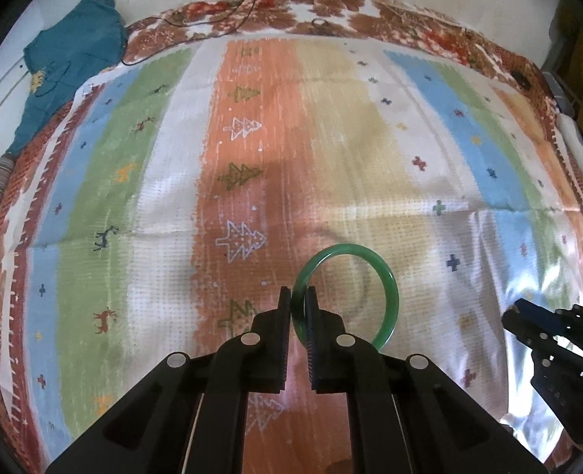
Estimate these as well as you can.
Which sits closer to the camera, pixel (462, 76) or pixel (464, 269), in this frame?
Answer:
pixel (464, 269)
How far from pixel (462, 76) is pixel (186, 414), in centimetres? Roughly is fine.
Answer:
69
If I drew a straight line from pixel (254, 349) to pixel (294, 198), how long would it be, in centimetres? Roughly is fine.
Answer:
15
Pixel (97, 196) is how far from pixel (128, 193), in centimetres? Roughly is fine.
Answer:
5
Tell me whether pixel (186, 414) is closer to the camera than pixel (294, 198).
Answer:
yes
How far is pixel (97, 196) from where the picture was taken, in centimetres? Roughly is fine.
Answer:
20
